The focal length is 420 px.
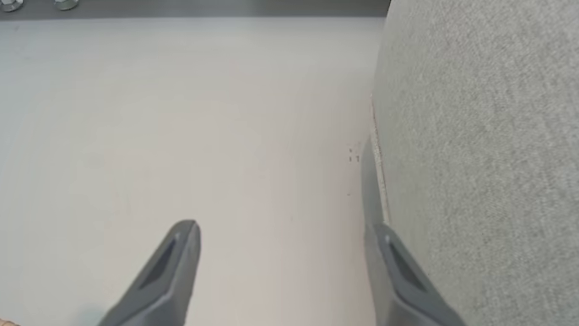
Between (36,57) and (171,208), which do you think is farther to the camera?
(36,57)

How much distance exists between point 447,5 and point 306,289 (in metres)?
0.278

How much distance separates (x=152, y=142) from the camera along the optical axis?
1.662 feet

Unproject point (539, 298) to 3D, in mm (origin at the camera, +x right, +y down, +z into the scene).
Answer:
(80, 44, 133)

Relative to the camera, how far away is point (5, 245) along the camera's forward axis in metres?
0.426

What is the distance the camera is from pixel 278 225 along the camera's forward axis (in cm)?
44.2

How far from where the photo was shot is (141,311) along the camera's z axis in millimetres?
76

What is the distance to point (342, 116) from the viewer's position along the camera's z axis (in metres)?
0.529

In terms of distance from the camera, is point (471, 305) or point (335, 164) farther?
point (335, 164)

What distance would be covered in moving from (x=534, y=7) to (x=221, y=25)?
1.739ft

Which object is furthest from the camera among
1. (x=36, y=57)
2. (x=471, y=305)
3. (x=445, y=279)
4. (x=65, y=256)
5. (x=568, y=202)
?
(x=36, y=57)

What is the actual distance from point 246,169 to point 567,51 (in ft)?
1.211

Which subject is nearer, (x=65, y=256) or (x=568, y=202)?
(x=568, y=202)

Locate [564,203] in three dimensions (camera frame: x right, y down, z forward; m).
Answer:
(0.085, 0.013, 0.132)

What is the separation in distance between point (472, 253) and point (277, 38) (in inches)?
19.71

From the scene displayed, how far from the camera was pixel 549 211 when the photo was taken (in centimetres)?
13.6

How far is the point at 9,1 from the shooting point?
2.133ft

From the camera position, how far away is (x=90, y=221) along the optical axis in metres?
0.443

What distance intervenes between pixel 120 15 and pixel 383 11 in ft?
1.329

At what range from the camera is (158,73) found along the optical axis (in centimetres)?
57.6

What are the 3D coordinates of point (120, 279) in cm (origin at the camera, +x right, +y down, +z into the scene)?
(-17.2, 11.8, 40.5)

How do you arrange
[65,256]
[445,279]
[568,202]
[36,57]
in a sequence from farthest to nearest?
1. [36,57]
2. [65,256]
3. [445,279]
4. [568,202]

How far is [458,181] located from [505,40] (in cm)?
6.0
